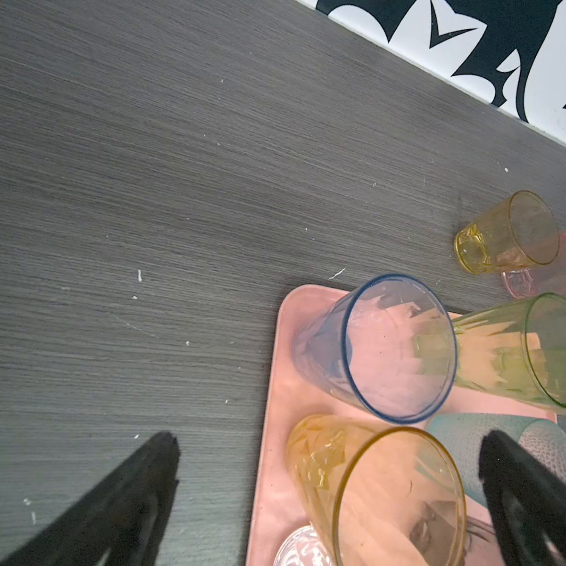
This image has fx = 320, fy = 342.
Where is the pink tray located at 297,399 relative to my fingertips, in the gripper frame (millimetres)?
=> Left 24 mm; down 147 mm; forward 154 mm.
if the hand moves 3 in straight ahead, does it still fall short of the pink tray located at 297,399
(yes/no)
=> Yes.
